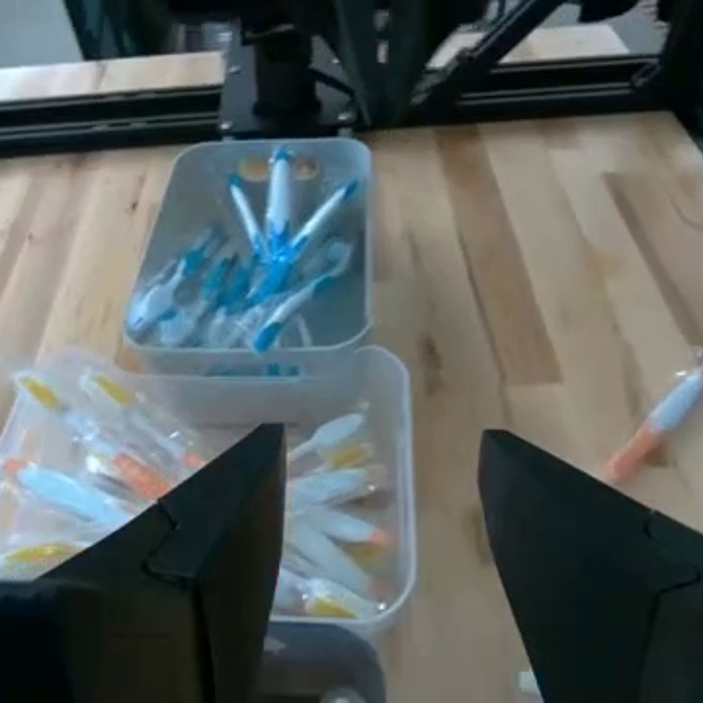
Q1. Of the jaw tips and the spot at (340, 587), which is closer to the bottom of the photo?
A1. the spot at (340, 587)

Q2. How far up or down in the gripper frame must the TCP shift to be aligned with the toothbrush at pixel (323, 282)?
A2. down by 3.8 cm

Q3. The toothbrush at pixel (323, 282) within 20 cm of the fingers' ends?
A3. no

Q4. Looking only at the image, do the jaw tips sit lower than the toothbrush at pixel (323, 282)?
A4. yes

